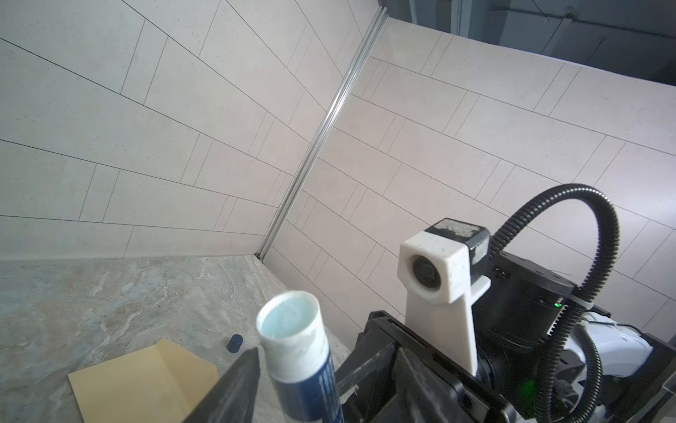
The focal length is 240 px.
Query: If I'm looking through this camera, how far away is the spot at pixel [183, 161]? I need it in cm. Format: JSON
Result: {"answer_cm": 58.3}
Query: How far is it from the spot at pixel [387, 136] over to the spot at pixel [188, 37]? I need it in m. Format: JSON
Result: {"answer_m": 0.587}
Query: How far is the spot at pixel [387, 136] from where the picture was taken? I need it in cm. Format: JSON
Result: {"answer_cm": 80.2}
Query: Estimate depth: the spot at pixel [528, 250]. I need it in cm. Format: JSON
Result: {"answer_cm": 61.4}
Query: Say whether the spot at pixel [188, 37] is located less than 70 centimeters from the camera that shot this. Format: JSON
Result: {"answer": true}
